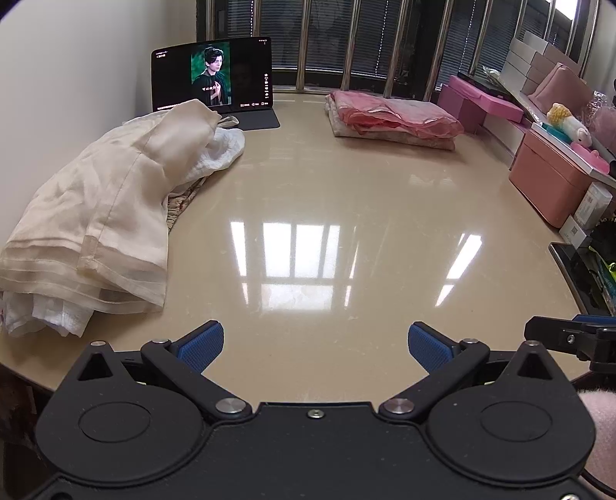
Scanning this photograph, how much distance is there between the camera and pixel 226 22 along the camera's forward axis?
60.9 centimetres

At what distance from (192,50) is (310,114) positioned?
33.2 cm

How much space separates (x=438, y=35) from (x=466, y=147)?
14.80 inches

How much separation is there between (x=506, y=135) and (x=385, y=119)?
0.351 meters

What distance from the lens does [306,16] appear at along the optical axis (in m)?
0.567

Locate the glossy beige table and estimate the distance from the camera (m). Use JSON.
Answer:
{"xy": [327, 192], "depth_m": 0.401}

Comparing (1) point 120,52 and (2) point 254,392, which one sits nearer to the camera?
(2) point 254,392

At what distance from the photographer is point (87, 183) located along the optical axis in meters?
0.232

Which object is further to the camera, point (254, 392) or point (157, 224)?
point (157, 224)

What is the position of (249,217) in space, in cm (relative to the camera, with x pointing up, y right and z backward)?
(4.4, -8.3, -35.3)

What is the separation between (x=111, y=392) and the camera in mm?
53

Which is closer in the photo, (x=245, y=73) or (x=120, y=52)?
(x=120, y=52)

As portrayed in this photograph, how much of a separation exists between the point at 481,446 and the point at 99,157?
0.391 m

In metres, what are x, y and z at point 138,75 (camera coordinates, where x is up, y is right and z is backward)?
(0.424, -0.423, -0.493)

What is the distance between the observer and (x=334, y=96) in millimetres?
572

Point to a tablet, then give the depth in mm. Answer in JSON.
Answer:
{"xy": [211, 75], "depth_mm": 541}

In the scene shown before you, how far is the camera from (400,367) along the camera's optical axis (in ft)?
0.768

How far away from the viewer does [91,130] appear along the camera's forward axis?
14.74 inches

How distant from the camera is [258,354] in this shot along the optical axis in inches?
9.20
